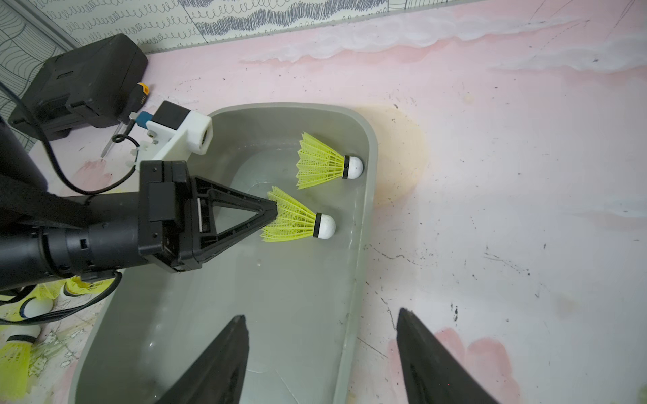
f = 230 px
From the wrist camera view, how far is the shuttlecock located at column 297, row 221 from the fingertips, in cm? about 15.4 centimetres
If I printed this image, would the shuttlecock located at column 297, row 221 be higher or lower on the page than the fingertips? higher
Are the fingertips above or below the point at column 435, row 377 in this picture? above
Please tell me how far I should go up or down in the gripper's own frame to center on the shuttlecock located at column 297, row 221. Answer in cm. down 4.2 centimetres
